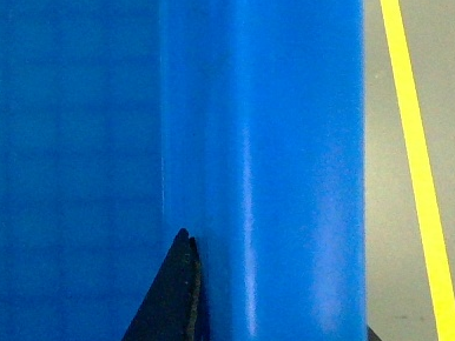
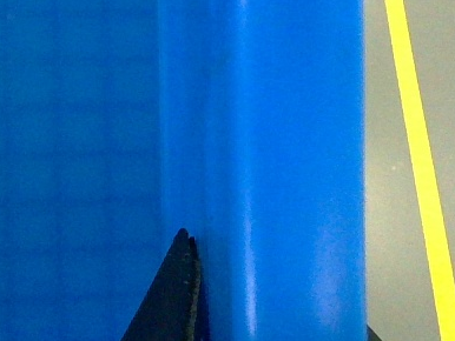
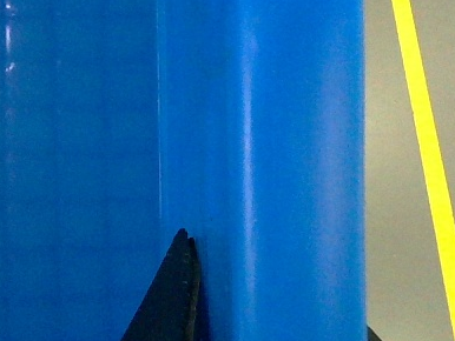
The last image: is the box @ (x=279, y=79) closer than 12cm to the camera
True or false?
true
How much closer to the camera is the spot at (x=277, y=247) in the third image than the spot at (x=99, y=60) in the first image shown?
14.9cm
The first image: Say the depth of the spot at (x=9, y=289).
20.8cm
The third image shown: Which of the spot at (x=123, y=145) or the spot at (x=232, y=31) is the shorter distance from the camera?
the spot at (x=232, y=31)
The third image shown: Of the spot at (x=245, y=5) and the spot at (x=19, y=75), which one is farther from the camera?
the spot at (x=19, y=75)
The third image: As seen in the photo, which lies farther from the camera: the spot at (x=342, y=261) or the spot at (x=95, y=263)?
the spot at (x=95, y=263)
